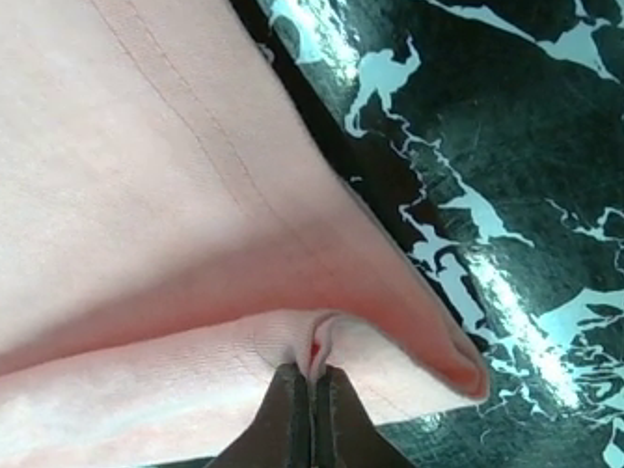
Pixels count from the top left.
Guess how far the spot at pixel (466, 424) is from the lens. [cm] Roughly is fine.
approximately 21 cm

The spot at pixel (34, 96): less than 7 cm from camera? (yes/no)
no

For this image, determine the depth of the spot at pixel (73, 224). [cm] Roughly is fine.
approximately 18 cm

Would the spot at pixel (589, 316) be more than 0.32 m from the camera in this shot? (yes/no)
no

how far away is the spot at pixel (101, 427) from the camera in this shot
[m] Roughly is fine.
approximately 0.21 m

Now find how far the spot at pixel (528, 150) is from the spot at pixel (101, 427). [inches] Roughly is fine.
approximately 6 in

